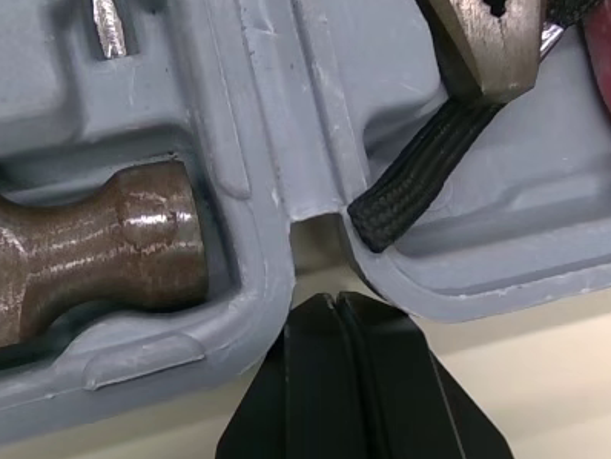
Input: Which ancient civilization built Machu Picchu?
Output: The Inca civilization built Machu Picchu.
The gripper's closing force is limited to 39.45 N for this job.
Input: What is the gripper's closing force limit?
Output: 39.45 N
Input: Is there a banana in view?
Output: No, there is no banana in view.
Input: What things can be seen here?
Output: A grey molded tool case, a metal hammer head, a metal tool tip, a metal tool with a black ribbed strip beneath it, part of something red, a pale surface and the black gripper.
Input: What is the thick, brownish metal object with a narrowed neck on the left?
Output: A hammer head
Input: What's the camera's distance to the hammer located at column 0, row 269? Answer in cm. Answer in JSON.
Output: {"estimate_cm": 7.5}
